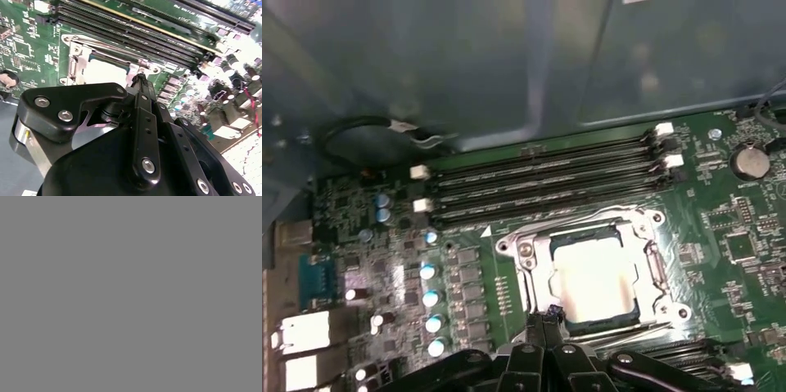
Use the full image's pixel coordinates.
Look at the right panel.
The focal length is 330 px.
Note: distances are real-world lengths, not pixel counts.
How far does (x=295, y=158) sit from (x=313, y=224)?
4.2cm

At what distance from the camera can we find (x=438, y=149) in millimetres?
202

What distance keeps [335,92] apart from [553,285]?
14.3 centimetres

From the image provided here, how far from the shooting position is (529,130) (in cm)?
20.4

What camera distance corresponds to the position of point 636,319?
0.591 feet

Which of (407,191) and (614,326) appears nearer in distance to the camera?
(614,326)

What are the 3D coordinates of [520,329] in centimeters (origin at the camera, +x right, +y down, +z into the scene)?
(-0.2, 7.4, 18.5)

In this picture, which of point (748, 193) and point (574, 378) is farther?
point (748, 193)

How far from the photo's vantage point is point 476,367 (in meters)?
0.104

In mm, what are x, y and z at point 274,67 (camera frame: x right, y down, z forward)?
(-88, -47, 113)

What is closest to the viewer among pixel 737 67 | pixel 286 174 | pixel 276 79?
pixel 276 79

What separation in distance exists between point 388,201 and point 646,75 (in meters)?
0.161

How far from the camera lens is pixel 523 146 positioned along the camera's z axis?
0.210 metres

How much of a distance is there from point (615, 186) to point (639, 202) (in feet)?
0.059

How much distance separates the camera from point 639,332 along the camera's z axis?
18.2cm

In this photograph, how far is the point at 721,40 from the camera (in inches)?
5.66

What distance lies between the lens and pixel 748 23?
0.446ft
